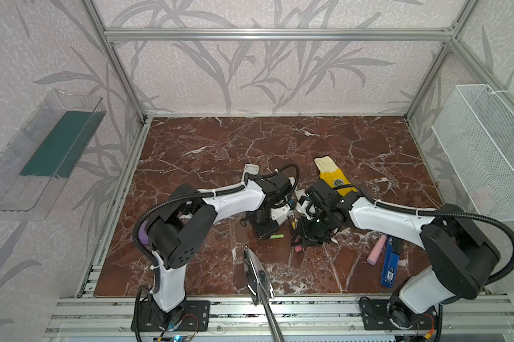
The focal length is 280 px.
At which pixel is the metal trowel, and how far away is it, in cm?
(260, 286), 80.8 cm
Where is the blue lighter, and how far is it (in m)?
(390, 262), 0.808 m
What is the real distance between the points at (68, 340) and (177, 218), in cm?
54.4
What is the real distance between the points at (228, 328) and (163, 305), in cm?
22.7
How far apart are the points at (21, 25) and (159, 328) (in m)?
0.827
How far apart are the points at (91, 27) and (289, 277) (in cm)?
101.3
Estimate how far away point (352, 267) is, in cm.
84.3
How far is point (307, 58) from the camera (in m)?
1.081
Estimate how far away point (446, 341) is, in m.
0.718
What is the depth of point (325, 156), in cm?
108.7
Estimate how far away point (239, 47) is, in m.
1.040
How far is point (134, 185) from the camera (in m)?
1.025
